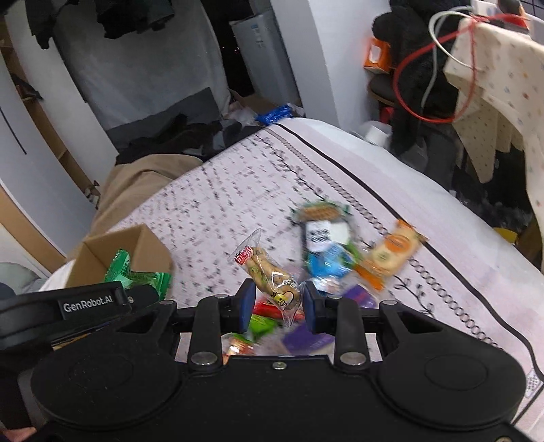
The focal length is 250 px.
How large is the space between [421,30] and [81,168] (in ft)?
6.874

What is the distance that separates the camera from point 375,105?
90.7cm

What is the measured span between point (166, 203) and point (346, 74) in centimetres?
74.4

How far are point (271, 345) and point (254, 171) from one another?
334 mm

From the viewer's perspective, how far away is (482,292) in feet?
0.698

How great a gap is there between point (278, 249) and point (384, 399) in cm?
30.0

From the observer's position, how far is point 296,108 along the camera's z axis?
1178 mm

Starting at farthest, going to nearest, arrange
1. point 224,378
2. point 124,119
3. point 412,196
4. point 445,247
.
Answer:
point 124,119
point 412,196
point 445,247
point 224,378

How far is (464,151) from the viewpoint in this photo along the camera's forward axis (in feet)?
1.926

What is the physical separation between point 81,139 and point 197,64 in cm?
101.4

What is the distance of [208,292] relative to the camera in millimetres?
335

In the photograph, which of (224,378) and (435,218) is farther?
(435,218)

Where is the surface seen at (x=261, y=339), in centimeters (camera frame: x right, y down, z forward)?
(-2.1, 12.8, 25.9)

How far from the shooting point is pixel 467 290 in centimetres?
22.3

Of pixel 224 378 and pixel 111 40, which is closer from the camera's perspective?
pixel 224 378

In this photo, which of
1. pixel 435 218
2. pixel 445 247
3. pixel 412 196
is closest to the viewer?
pixel 445 247

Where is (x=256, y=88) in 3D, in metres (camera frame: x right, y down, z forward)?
(-0.160, -0.919, 1.545)

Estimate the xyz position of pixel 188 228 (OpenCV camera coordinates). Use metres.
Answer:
(-0.166, 0.009, 0.439)

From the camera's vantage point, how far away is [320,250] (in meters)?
0.293

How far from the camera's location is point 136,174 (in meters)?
0.811

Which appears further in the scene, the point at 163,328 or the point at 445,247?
the point at 445,247

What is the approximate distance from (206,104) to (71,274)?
1.759 metres

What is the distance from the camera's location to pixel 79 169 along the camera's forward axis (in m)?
1.394
